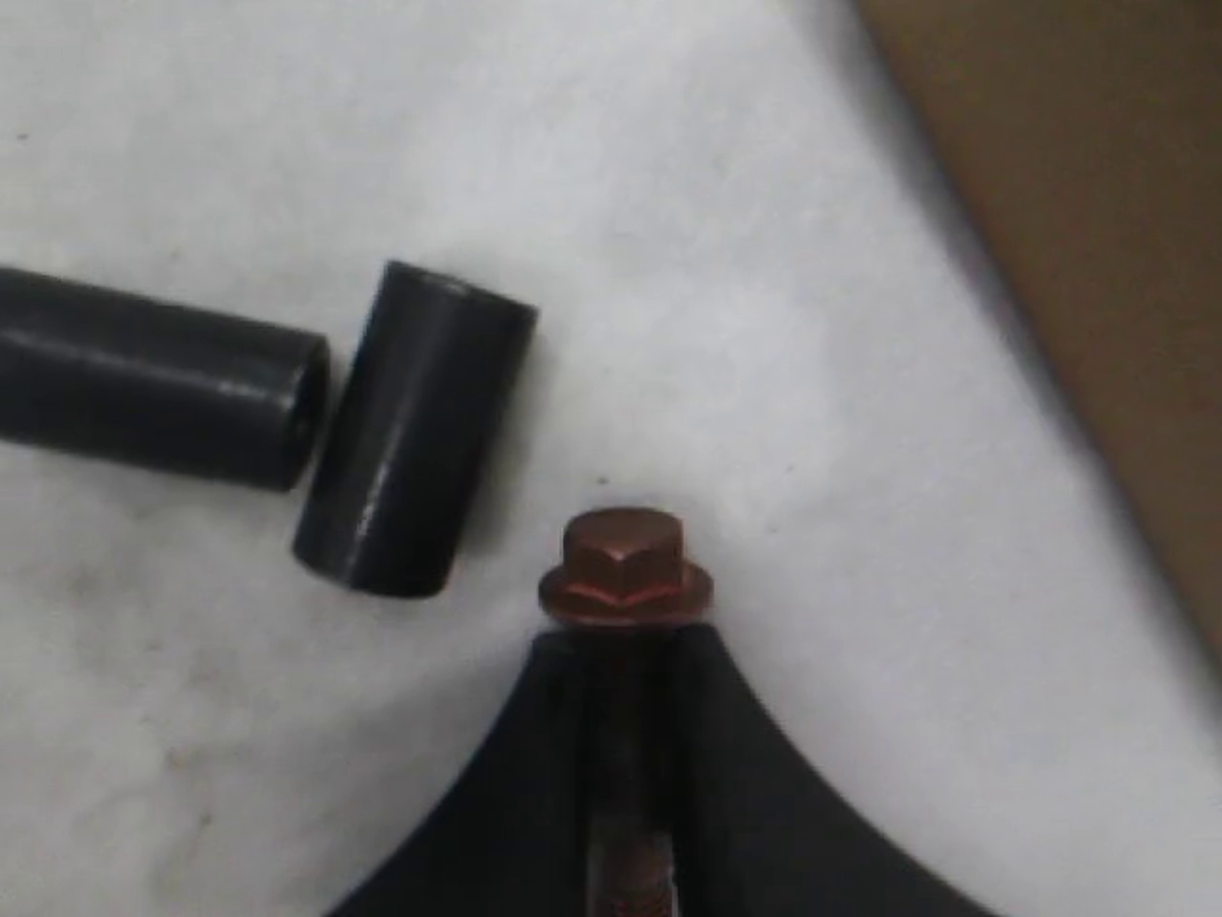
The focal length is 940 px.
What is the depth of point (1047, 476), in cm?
11.8
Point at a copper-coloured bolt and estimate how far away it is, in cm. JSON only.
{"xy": [627, 568], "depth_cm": 10.0}
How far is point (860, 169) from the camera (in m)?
0.108
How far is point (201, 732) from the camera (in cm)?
11.2
